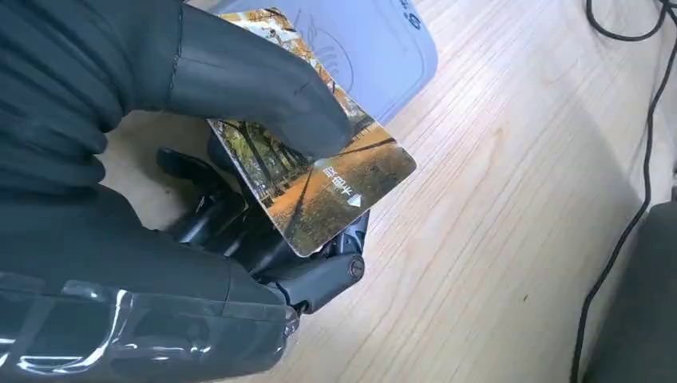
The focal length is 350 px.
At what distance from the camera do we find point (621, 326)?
31.0 centimetres

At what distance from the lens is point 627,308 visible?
316 mm
